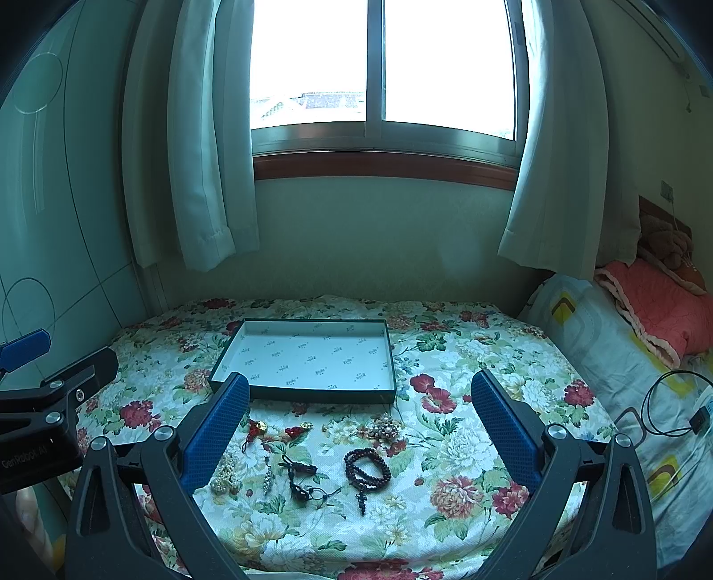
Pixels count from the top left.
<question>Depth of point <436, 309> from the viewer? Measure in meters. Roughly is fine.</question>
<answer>0.74</answer>
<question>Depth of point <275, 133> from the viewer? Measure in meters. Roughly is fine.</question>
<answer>0.74</answer>
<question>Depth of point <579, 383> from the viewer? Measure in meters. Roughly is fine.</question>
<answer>0.42</answer>
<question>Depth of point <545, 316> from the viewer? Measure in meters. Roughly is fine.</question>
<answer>0.68</answer>
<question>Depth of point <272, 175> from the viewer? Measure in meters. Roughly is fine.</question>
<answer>0.67</answer>
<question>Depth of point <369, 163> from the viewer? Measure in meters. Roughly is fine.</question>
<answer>0.67</answer>
